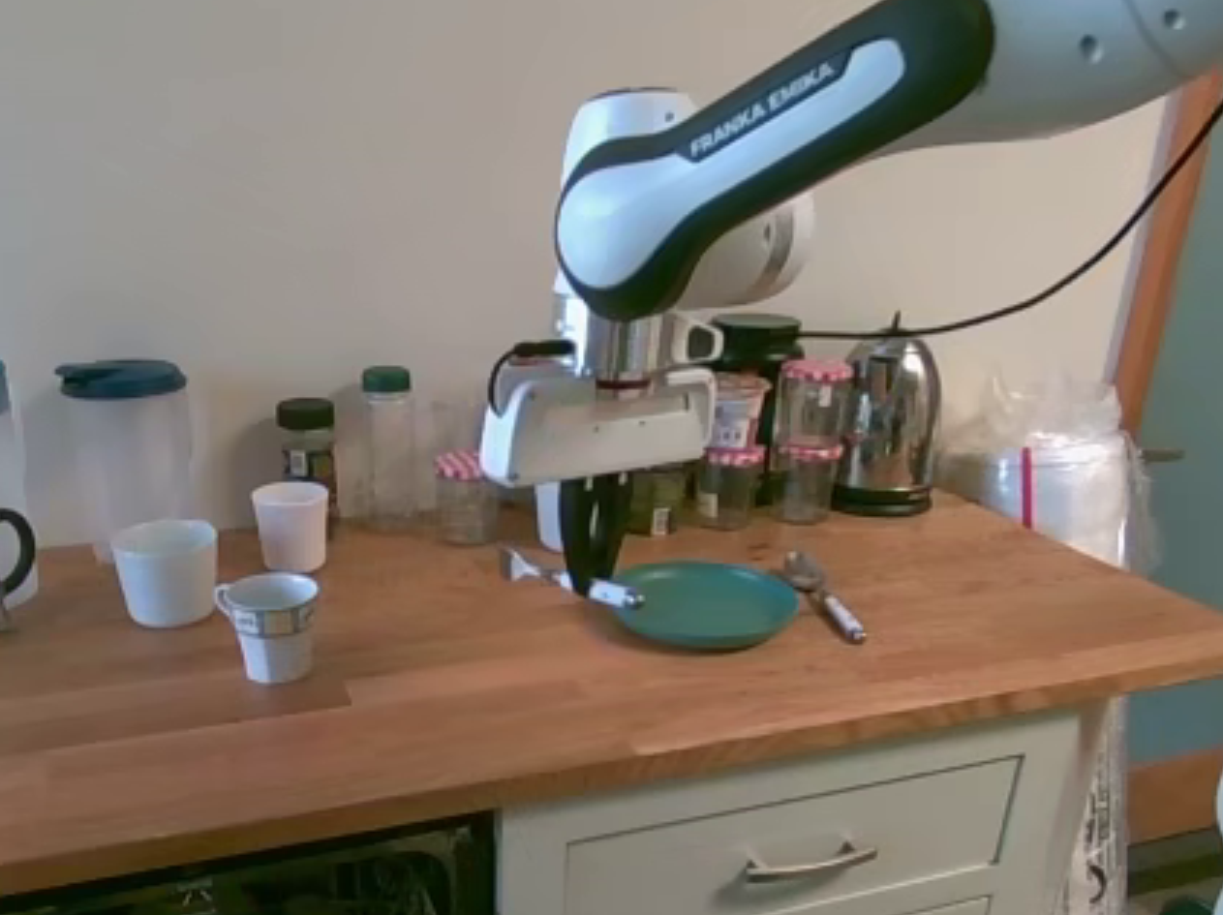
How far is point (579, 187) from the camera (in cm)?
67.3
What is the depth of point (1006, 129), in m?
0.569
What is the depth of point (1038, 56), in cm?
53.7
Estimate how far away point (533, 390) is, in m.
0.799
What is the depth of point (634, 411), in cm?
86.1
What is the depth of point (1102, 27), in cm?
52.0
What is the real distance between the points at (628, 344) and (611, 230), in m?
0.149
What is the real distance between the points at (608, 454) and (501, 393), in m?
0.104
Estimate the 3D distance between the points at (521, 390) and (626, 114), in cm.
18.6
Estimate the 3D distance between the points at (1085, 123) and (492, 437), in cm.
39.3
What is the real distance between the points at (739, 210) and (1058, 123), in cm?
15.5
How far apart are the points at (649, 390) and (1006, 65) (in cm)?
34.8
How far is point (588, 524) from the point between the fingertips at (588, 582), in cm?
5.6
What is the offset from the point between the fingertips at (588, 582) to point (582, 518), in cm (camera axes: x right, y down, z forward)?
-0.9, -4.6, -4.2
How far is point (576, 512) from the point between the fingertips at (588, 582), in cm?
6.7
